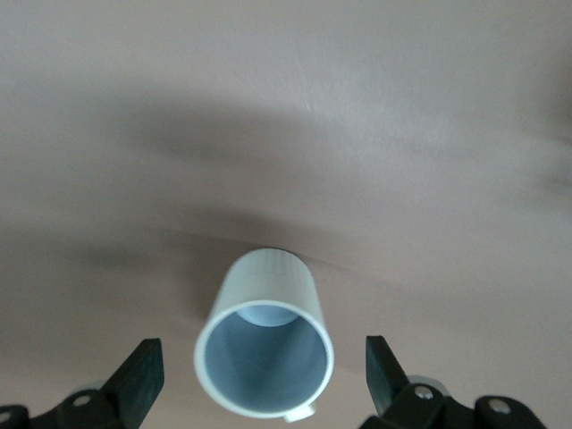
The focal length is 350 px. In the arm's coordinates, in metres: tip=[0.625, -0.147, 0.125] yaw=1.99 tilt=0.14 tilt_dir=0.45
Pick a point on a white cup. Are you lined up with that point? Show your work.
White cup: at (264, 350)
Spot straight below the gripper: (269, 291)
Gap right in the image ≈ -0.007 m
Gap up in the image ≈ -0.072 m
Image right, in the arm's axes = (cos(yaw), sin(yaw)) = (cos(1.99), sin(1.99)) = (-0.407, 0.913)
Image up, in the arm's axes = (-sin(yaw), cos(yaw)) = (-0.913, -0.407)
Move = gap right * image right + gap up * image up = -0.007 * (-0.407, 0.913) + (-0.072) * (-0.913, -0.407) = (0.069, 0.023) m
Goal = tip + move = (0.625, -0.147) + (0.069, 0.023) = (0.694, -0.124) m
Length of the move = sqrt(0.069^2 + 0.023^2) = 0.073 m
Lined up (within 0.02 m)? 0.073 >= 0.02, so no
